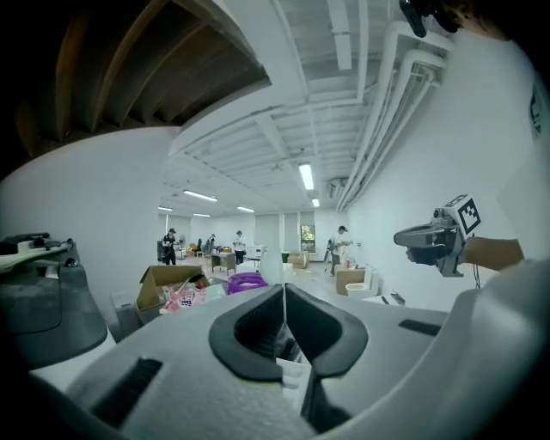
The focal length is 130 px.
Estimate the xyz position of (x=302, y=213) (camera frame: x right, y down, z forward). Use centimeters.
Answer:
(98.4, -28.1, 551.6)

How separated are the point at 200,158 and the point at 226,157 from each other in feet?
1.740

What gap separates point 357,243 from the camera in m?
3.703

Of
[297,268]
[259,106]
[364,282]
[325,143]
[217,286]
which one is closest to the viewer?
[217,286]

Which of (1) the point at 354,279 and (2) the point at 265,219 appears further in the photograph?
(2) the point at 265,219

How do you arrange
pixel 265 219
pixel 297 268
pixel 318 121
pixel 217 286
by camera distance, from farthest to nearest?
pixel 265 219
pixel 297 268
pixel 318 121
pixel 217 286

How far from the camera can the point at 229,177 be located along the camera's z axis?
3.075 m

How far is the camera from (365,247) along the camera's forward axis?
2941 mm

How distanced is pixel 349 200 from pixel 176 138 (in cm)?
488.9

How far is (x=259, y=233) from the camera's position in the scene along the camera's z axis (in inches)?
219.61

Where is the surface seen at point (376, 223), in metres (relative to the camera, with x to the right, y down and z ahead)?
(1.986, 0.060, 2.310)

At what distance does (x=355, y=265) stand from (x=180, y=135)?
406.6cm

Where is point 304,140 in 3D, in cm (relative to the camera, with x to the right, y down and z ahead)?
(38.8, -125.9, 184.5)

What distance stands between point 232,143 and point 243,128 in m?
0.407

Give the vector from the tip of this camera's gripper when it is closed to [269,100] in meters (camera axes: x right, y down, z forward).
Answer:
(-0.105, -1.153, 0.826)

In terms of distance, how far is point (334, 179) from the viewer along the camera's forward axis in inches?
126.25

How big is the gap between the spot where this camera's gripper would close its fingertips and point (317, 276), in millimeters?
4450

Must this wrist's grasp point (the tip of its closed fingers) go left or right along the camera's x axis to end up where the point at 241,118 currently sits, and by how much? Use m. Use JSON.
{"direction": "left", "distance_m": 0.422}

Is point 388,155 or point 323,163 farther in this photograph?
point 323,163

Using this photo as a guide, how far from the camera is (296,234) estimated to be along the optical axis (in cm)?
536.0

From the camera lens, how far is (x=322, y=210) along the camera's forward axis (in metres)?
5.371

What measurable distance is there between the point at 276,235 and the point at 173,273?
15.237 ft

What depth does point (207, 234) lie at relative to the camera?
18.270 feet

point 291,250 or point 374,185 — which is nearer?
point 374,185

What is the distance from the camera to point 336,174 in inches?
114.92

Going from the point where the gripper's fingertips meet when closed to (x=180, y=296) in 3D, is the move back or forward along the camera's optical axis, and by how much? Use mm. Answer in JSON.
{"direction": "forward", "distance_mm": 373}

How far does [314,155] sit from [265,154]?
0.906m
